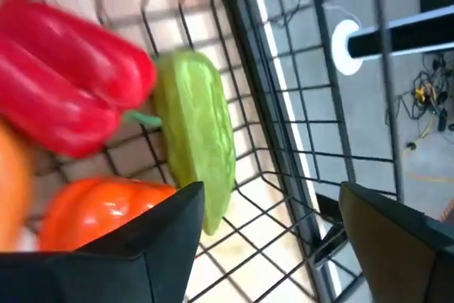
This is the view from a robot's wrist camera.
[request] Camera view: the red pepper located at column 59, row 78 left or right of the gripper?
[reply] left
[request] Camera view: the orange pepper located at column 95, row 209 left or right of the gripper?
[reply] left
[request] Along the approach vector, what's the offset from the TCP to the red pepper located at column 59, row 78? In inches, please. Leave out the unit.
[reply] 1.0
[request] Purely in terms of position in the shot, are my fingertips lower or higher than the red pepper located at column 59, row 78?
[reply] lower
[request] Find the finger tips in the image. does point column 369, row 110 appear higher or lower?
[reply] higher
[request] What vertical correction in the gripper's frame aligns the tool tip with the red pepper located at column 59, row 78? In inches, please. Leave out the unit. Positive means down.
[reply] -1.7
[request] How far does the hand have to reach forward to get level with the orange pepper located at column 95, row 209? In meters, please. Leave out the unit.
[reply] 0.015
